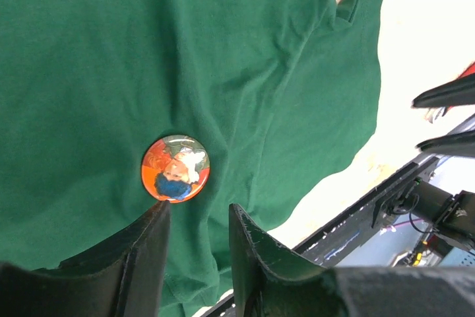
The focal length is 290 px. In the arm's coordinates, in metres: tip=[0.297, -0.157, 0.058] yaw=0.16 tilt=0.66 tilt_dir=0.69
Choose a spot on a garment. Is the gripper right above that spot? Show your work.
Garment: pixel (70, 79)
Spot straight below the gripper: (168, 174)
Offset right in the image ≈ -0.041 m
Offset up in the image ≈ 0.062 m
Image right, in the arm's axes = (cos(yaw), sin(yaw)) = (cos(0.16), sin(0.16)) = (0.987, 0.159)
Image up, in the arm's axes = (-sin(yaw), cos(yaw)) = (-0.159, 0.987)
Move = offset right · image right + offset up · image up = -0.041 · (0.987, 0.159) + 0.062 · (-0.159, 0.987) = (-0.050, 0.055) m
Target = tip + move = (0.297, -0.157) + (-0.050, 0.055) = (0.247, -0.102) m
Distance to move = √((-0.050)² + 0.055²) = 0.074 m
Lined up (within 0.02 m)? 0.074 ≥ 0.02, so no
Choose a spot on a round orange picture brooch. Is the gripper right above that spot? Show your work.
Round orange picture brooch: pixel (175, 163)
Spot straight below the gripper: (168, 174)
Offset right in the image ≈ 0.006 m
Offset up in the image ≈ 0.006 m
Image right, in the arm's axes = (cos(yaw), sin(yaw)) = (cos(0.16), sin(0.16)) = (0.987, 0.159)
Image up, in the arm's axes = (-sin(yaw), cos(yaw)) = (-0.159, 0.987)
Move = offset right · image right + offset up · image up = 0.006 · (0.987, 0.159) + 0.006 · (-0.159, 0.987) = (0.005, 0.007) m
Target = tip + move = (0.297, -0.157) + (0.005, 0.007) = (0.302, -0.150) m
Distance to move = √(0.005² + 0.007²) = 0.009 m
Lined up (within 0.02 m)? 0.009 < 0.02, so yes
